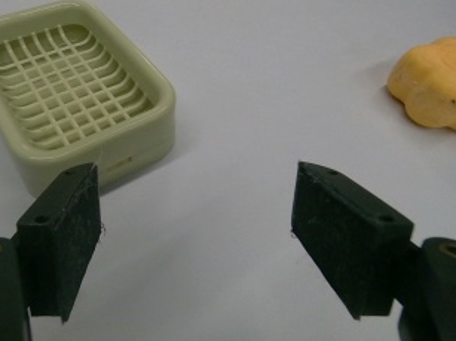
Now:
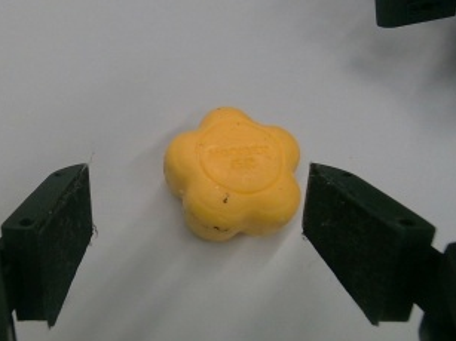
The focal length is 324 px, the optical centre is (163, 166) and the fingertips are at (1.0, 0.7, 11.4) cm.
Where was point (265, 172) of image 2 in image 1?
out of view
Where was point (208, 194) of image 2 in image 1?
[451, 76]
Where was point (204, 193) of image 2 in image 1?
[446, 76]
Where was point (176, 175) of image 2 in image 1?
[416, 68]
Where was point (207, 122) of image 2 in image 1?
[440, 42]
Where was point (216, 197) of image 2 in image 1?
out of view
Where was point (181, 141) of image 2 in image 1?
[423, 47]
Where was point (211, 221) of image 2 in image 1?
[451, 95]
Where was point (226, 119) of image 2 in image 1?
out of view
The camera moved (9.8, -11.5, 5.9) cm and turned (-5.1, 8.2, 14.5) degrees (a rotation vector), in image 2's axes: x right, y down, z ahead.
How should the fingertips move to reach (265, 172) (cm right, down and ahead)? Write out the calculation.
Same point in image 1: out of view, so can't triangulate
Depth by eye ~ 14.0 cm
Right of the camera = (x - centre x) * depth / focal length = (265 - 163) * 14.0 / 324 = 4.4 cm
Down from the camera = (y - centre y) * depth / focal length = (172 - 166) * 14.0 / 324 = 0.3 cm
From the fingertips = (right, down, depth) - fingertips = (4.4, 0.3, 14.0) - (1.0, 0.7, 11.4) = (3.4, -0.4, 2.6) cm
Is that point where the fingertips would close? no
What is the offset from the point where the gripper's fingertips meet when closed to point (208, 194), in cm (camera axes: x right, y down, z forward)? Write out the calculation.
Same point in image 1: (451, 76)
Lens distortion: small
With the camera's turn undone = (451, 76) rotated by (5.1, -8.2, -14.5) degrees = (354, -5)
Disparity in y = -5 - 194 = -199 px
Pixels from centre = -5 - 166 = -171 px
Depth = (focal length * move down - pixels from centre * move ahead) / disparity = (324 * (-11.5) - (-171) * 5.9) / (-199) = (-3726 - (-1008.9)) / (-199) = -2717.1 / (-199) = 13.7 cm
Right of the camera = (x - centre x) * depth / focal length = (208 - 163) * 13.7 / 324 = 1.9 cm
Down from the camera = (y - centre y) * depth / focal length = (194 - 166) * 13.7 / 324 = 1.2 cm
From the fingertips = (right, down, depth) - fingertips = (1.9, 1.2, 13.7) - (1.0, 0.7, 11.4) = (0.9, 0.5, 2.3) cm
Is that point where the fingertips would close? no
